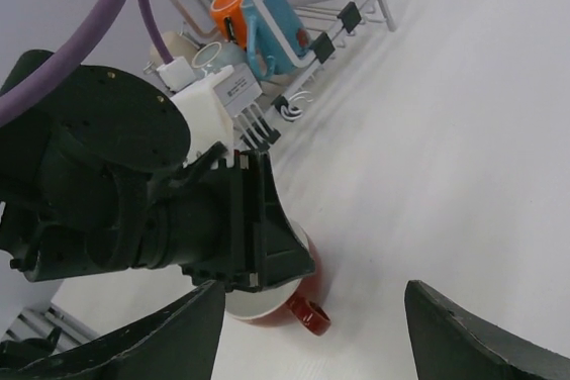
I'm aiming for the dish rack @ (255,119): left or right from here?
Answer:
left
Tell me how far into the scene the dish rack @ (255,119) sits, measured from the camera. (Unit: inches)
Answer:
19.7 inches
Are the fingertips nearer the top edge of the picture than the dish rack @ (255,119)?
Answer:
no
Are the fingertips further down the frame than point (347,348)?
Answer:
no
